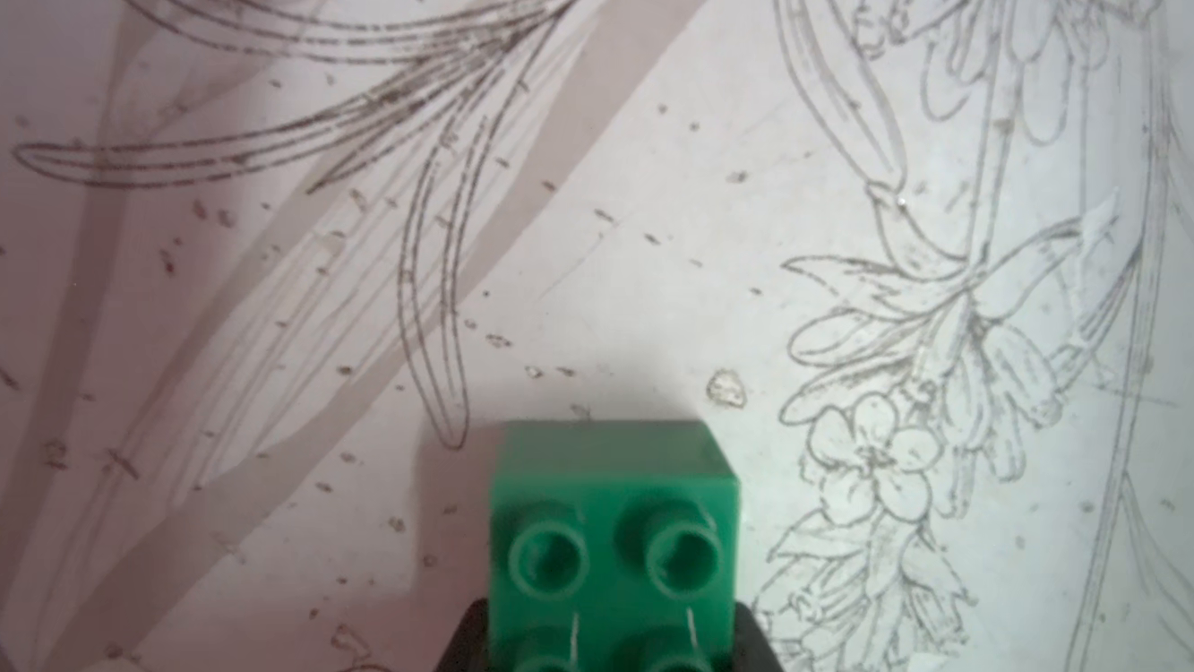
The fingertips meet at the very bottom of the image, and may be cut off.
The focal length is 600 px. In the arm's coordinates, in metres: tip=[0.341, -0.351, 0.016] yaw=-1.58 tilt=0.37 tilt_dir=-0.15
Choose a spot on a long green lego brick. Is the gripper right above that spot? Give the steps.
Long green lego brick: at (614, 590)
Spot straight below the gripper: (611, 638)
Offset right in the image ≈ -0.001 m
Offset up in the image ≈ 0.017 m
Image right, in the arm's axes = (cos(yaw), sin(yaw)) = (cos(-1.58), sin(-1.58)) = (-0.009, -1.000)
Image up, in the arm's axes = (-sin(yaw), cos(yaw)) = (1.000, -0.009)
Move = offset right × image right + offset up × image up = -0.001 × (-0.009, -1.000) + 0.017 × (1.000, -0.009) = (0.017, 0.001) m
Goal = tip + move = (0.341, -0.351) + (0.017, 0.001) = (0.358, -0.350) m
Length of the move = √(0.017² + 0.001²) = 0.017 m
Lined up (within 0.02 m)? 0.017 < 0.02, so yes
